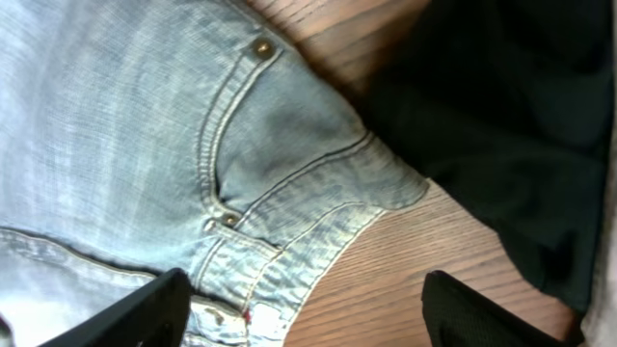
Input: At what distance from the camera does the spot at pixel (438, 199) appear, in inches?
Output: Somewhere near 7.0 in.
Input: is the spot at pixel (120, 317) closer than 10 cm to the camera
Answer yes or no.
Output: Yes
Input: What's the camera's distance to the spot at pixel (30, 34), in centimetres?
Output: Close to 16.3 cm.
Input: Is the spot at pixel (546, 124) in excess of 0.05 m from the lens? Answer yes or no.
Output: Yes
